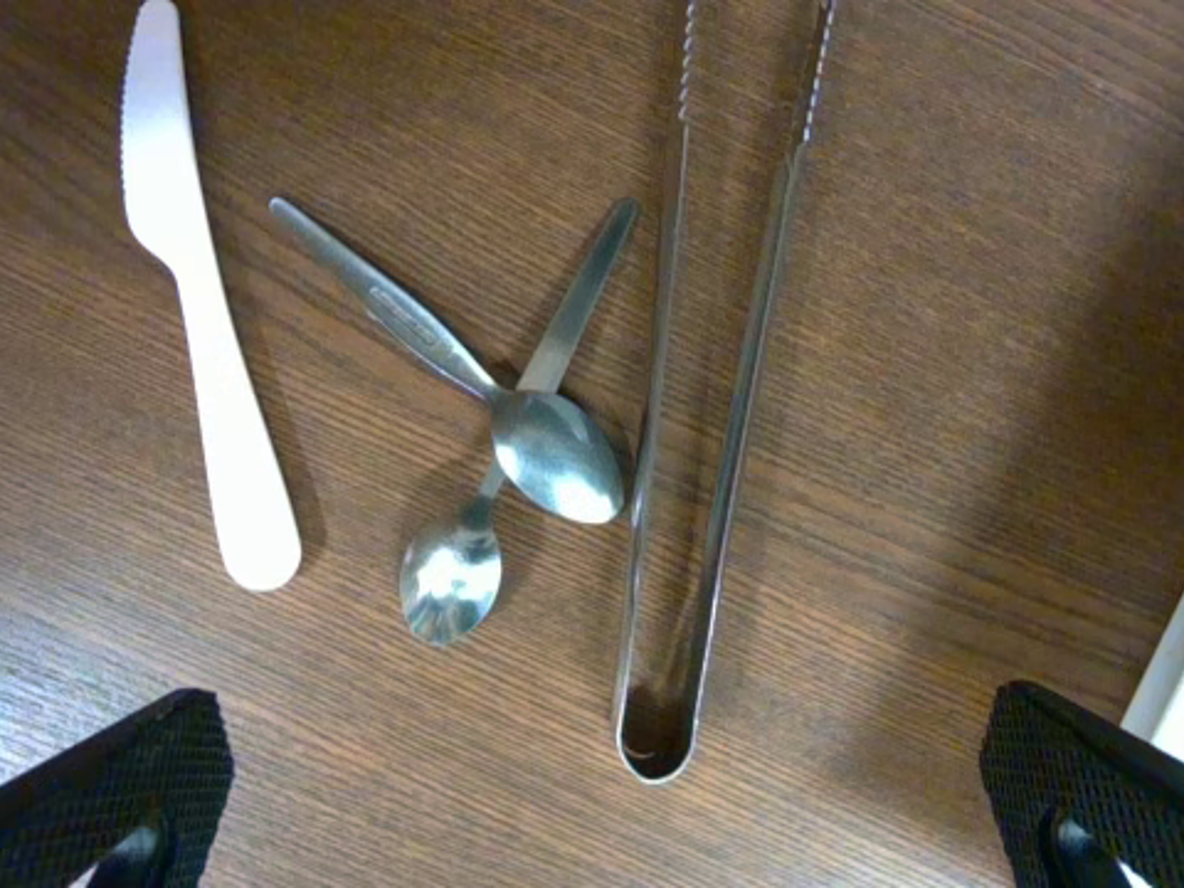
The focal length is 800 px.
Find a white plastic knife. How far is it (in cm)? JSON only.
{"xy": [255, 521], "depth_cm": 22.4}
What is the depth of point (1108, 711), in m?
0.236
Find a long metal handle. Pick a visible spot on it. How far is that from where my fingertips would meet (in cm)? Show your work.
Where the fingertips would meet: at (602, 730), depth ≈ 9.5 cm
Long metal handle: at (393, 304), depth ≈ 23.0 cm
Forward = object depth − fingertip depth = 23.0 − 9.5 = 13.5 cm
Right of the fingertips ≈ -6.2 cm
Down from the fingertips ≈ -7.5 cm
Distance = √(forward² + right² + down²) = √(13.5² + (-6.2)² + (-7.5)²) = 16.6 cm
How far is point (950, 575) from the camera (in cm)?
23.5
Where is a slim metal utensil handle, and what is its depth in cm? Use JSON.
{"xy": [654, 763], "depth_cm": 23.1}
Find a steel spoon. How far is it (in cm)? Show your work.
Pixel: (551, 445)
Opposite edges: (342, 242), (614, 514)
Apparent size = √((614 − 342)² + (514 − 242)²) = 385 px
Physical size ≈ 11.1 cm
Depth = focal length × physical size ÷ apparent size = 800 × 11.1 ÷ 385 = 23.1 cm
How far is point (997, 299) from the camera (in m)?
0.238
